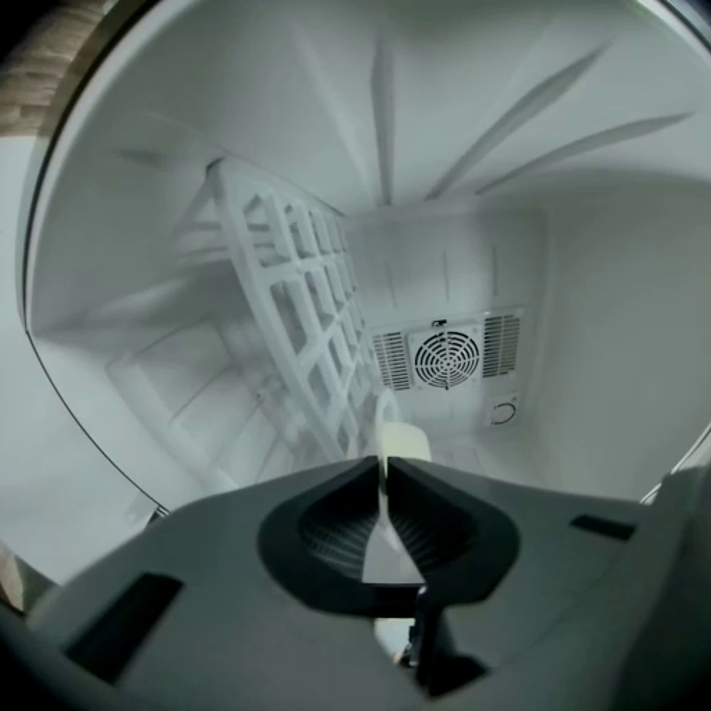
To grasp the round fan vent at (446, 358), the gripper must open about 8.1 cm.
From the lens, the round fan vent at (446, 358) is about 24.8 cm away.
